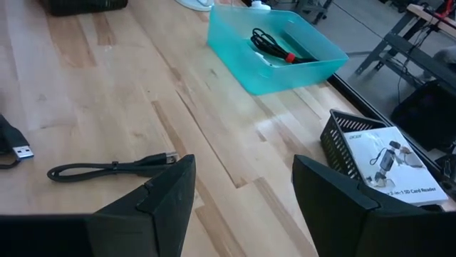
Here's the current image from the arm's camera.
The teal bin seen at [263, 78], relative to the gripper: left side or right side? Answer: right
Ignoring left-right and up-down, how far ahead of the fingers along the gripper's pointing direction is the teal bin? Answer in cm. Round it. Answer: 28 cm
